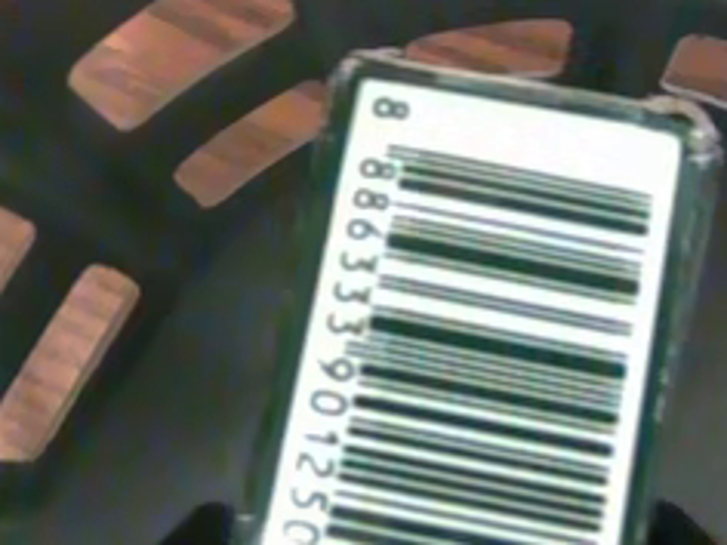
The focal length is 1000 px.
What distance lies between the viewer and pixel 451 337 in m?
0.060

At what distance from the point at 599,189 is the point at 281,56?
0.040m

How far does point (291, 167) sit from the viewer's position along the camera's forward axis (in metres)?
0.112

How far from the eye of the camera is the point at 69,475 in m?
0.109

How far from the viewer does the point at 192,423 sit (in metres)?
0.113

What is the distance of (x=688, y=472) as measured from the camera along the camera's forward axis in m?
0.114

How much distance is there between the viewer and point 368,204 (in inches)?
2.41

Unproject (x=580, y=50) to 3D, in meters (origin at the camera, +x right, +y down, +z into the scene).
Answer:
(0.022, -0.022, 0.099)

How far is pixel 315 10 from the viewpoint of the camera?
0.084 m

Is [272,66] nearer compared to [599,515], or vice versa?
[599,515]

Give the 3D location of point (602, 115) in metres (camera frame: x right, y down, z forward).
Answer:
(0.015, -0.010, 0.060)

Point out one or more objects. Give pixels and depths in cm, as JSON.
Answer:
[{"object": "green barcoded box", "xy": [482, 392], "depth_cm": 5.9}]

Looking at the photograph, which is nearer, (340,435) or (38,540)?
(340,435)

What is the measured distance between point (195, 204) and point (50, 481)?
3.3 centimetres

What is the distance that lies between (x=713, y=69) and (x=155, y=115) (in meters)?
0.056

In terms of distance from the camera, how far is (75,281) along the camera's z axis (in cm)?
9.3

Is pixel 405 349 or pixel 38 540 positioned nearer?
pixel 405 349
